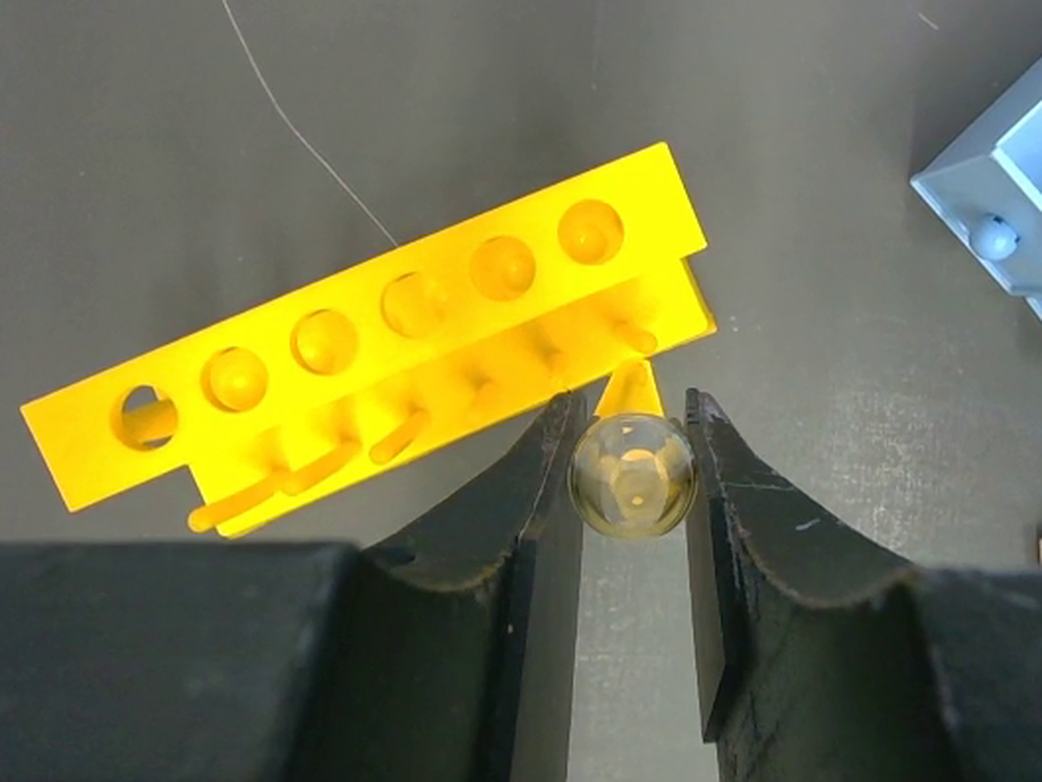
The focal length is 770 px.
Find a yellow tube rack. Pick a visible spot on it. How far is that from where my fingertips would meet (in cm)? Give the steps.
Where the fingertips would meet: pixel (635, 413), depth ≈ 14.9 cm
Yellow tube rack: pixel (375, 343), depth ≈ 25.6 cm
Ahead = object depth − fingertip depth = 25.6 − 14.9 = 10.7 cm
Right of the fingertips ≈ -8.6 cm
Down from the fingertips ≈ -0.9 cm
Total distance = √(ahead² + right² + down²) = √(10.7² + (-8.6)² + (-0.9)²) = 13.8 cm
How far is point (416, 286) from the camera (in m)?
0.257
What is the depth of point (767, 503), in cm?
9.1
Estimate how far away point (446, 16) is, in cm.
34.2
